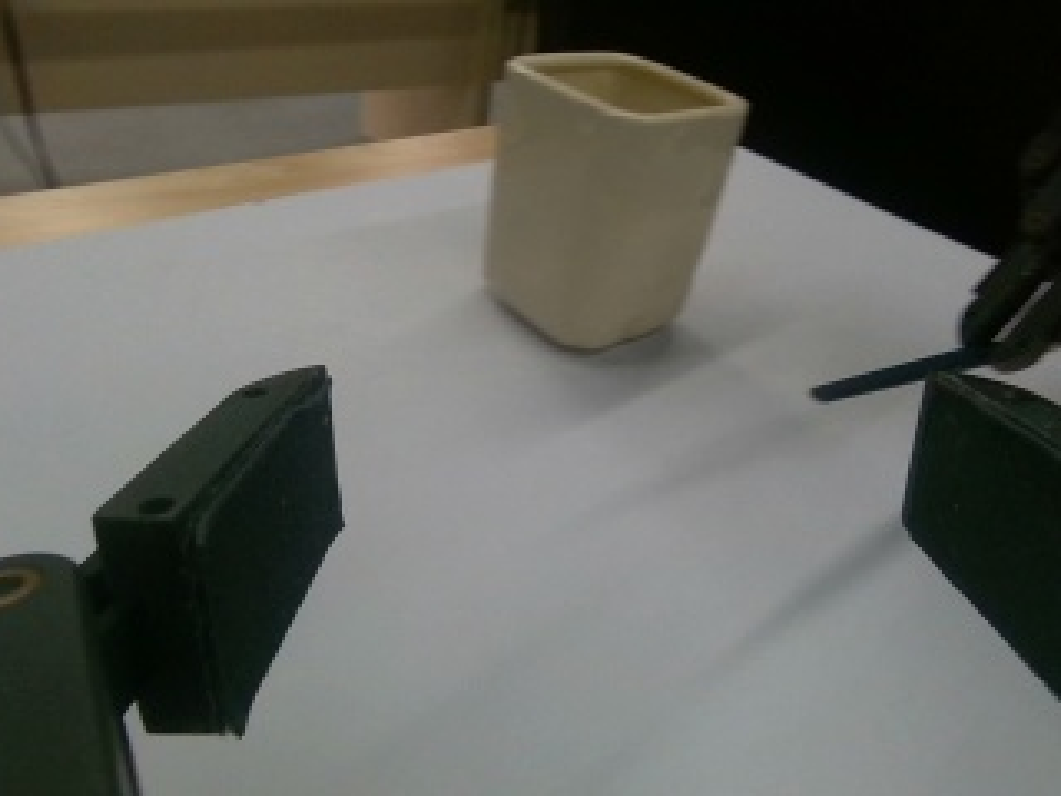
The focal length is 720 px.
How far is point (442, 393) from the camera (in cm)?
29.3
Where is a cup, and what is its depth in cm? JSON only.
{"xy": [615, 127], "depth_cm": 26.3}
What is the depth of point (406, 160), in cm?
52.5
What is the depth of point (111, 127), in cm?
164.7
